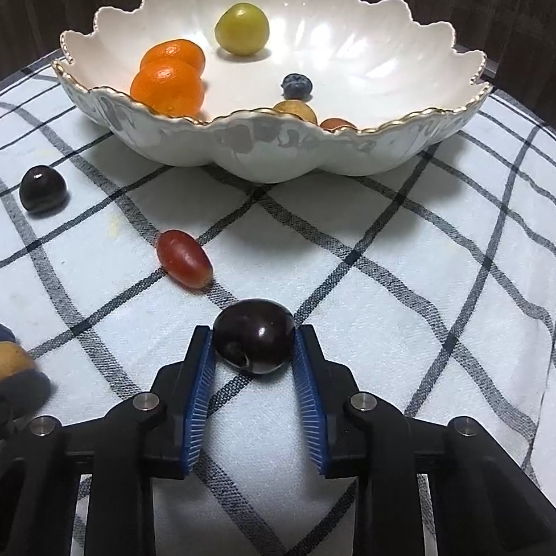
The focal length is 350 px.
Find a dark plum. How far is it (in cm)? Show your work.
Pixel: (254, 336)
Edges: (213, 331), (293, 340)
Apparent span = √((293 − 213)² + (340 − 331)²) = 81 px
Actual span ≈ 2.7 cm
Distance = focal length × actual span ÷ apparent span = 350 × 2.7 ÷ 81 = 11.7 cm
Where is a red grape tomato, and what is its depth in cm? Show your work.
Pixel: (186, 260)
Edges: (168, 274), (200, 245)
Apparent span = √((200 − 168)² + (274 − 245)²) = 43 px
Actual span ≈ 1.8 cm
Distance = focal length × actual span ÷ apparent span = 350 × 1.8 ÷ 43 = 14.7 cm
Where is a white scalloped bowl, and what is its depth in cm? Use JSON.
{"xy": [277, 151], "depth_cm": 12.4}
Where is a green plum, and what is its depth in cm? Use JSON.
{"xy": [241, 28], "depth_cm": 24.8}
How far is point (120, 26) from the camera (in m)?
0.23
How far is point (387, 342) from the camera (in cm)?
12.7
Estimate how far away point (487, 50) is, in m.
0.48
